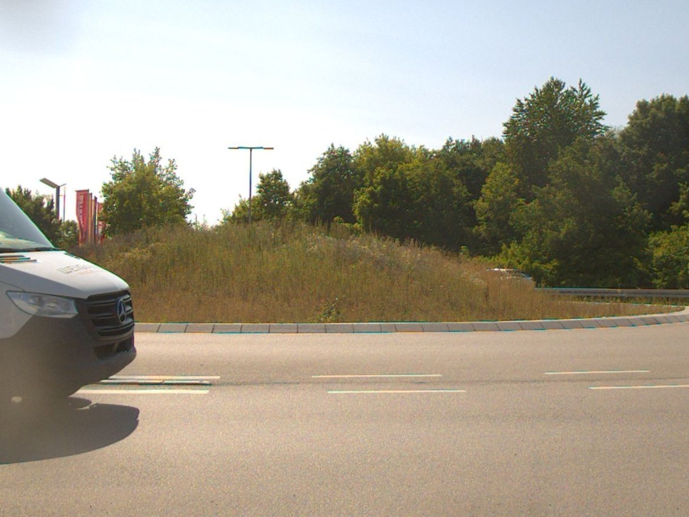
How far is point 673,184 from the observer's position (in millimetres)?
65352

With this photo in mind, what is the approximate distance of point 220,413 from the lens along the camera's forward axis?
8783mm

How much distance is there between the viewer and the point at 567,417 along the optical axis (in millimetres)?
8651

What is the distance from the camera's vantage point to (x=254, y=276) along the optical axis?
25770mm

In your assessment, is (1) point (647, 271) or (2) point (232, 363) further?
(1) point (647, 271)

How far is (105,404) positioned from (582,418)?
14.7ft

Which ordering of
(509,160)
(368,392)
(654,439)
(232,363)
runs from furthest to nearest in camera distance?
(509,160) → (232,363) → (368,392) → (654,439)

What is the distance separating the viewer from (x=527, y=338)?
54.4 feet

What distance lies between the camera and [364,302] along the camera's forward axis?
23.5 metres

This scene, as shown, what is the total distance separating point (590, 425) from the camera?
8.26m

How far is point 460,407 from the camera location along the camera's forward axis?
9080 millimetres

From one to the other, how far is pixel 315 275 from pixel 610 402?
622 inches

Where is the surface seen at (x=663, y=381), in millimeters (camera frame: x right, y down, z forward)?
(3711, 1364, 11150)

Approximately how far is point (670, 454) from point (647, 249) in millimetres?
45299

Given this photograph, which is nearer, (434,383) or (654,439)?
(654,439)

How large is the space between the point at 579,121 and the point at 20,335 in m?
70.4

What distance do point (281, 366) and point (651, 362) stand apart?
5039mm

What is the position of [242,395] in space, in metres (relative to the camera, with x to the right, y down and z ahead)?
(-1.04, 1.32, 9.82)

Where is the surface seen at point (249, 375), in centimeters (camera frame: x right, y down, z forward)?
(-112, 132, 1147)

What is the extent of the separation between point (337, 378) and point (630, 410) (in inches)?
138

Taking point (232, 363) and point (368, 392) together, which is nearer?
point (368, 392)

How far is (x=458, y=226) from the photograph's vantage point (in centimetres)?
6910

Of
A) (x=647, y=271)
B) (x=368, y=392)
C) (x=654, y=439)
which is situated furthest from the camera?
(x=647, y=271)
